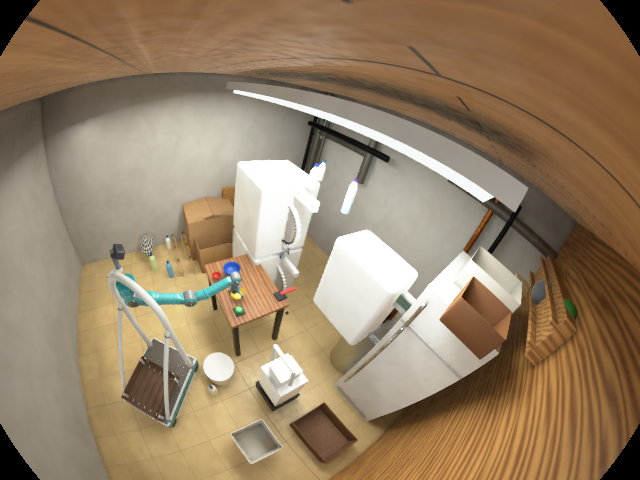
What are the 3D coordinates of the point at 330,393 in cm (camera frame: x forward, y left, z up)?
(209.0, -11.8, -172.9)

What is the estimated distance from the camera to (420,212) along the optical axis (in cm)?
248.3

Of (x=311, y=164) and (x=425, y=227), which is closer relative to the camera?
(x=425, y=227)

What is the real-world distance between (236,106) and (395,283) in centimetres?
298.2

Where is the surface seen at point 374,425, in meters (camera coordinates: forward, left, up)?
(1.831, -0.612, -2.082)

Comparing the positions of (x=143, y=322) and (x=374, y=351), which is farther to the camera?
(x=143, y=322)

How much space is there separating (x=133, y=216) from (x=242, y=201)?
1.972 metres

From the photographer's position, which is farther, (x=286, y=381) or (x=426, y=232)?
(x=426, y=232)

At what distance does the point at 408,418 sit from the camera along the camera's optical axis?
1665mm

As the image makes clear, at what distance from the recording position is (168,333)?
4.029ft

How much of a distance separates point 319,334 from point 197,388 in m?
1.652

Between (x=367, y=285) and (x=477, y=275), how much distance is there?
692 millimetres

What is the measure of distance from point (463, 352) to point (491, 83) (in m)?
1.321

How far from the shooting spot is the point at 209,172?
9.718ft

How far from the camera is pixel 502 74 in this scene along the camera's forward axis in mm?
154

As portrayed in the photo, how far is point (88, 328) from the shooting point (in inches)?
61.08

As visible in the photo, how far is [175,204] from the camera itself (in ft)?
9.446

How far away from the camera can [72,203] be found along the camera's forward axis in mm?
1631

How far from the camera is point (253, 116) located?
2.831 meters

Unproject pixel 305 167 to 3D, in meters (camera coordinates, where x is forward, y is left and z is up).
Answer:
(3.978, 0.270, 1.348)

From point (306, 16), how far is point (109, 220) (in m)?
3.653
